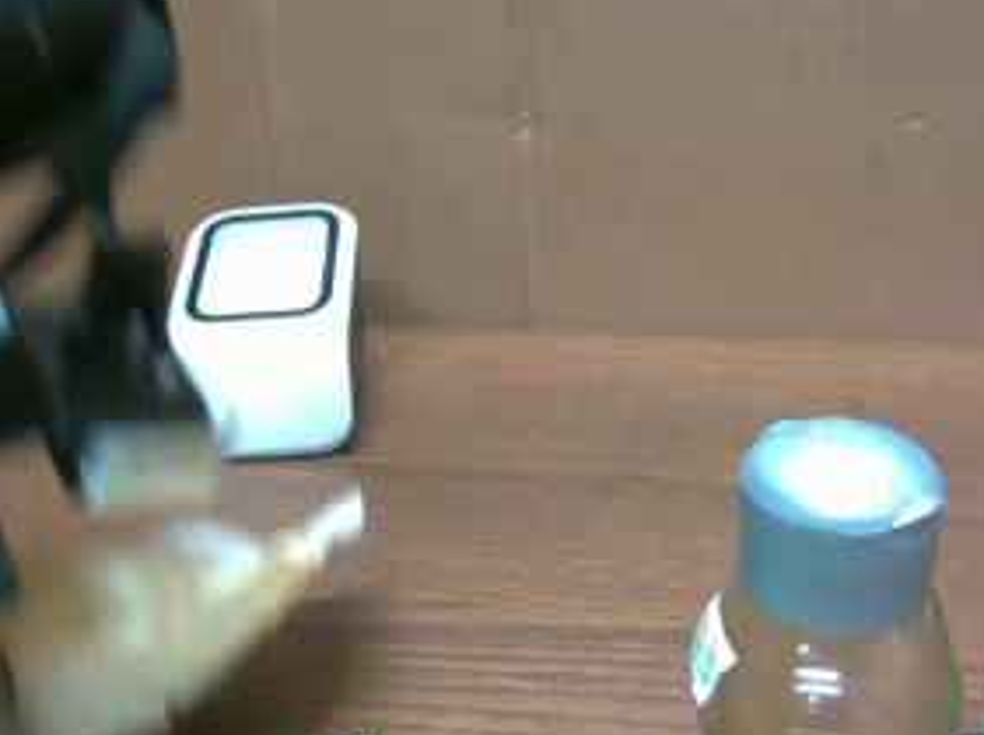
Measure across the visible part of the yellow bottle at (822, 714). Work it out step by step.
Real size ≈ 4.1 cm
Edge pixels: (702, 714), (957, 714)
Apparent size = 957 - 702 = 255 px
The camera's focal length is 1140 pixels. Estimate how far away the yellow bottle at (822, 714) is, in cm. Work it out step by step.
Depth = focal length · real size / apparent size = 1140 · 4.1 / 255 = 18.3 cm
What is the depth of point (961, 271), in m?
0.56
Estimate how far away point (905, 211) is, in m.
0.56
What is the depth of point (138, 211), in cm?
71.4
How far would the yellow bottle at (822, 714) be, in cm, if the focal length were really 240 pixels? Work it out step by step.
Depth = focal length · real size / apparent size = 240 · 4.1 / 255 = 3.9 cm
